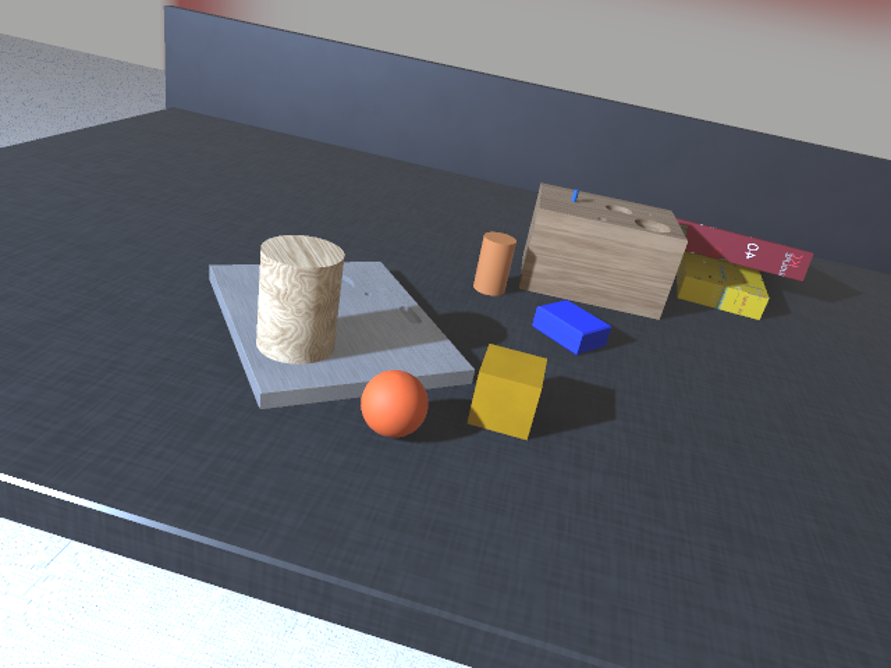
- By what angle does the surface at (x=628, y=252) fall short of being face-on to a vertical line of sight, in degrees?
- Approx. 90°.
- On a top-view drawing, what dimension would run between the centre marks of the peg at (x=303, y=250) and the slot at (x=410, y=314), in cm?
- Approx. 10.2 cm.
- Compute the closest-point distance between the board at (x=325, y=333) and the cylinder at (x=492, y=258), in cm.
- Approx. 7.9 cm.
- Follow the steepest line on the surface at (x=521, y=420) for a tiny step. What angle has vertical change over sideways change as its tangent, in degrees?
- Approx. 90°.
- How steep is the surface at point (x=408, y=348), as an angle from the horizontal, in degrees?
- Approx. 0°.
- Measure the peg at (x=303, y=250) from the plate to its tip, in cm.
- Approx. 6.8 cm.
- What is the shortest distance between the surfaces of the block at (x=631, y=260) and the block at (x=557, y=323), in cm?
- Approx. 4.8 cm.
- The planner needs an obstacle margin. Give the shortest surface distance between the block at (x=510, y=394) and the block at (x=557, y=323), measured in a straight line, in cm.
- Approx. 9.4 cm.
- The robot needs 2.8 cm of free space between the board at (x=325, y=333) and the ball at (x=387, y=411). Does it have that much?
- No.
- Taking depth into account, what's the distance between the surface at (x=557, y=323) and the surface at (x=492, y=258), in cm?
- Approx. 9.1 cm.
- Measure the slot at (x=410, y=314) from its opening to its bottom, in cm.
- Approx. 0.5 cm.
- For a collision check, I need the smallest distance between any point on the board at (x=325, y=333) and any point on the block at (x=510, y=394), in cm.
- Approx. 1.1 cm.
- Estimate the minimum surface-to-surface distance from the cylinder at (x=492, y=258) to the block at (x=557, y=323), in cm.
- Approx. 5.7 cm.
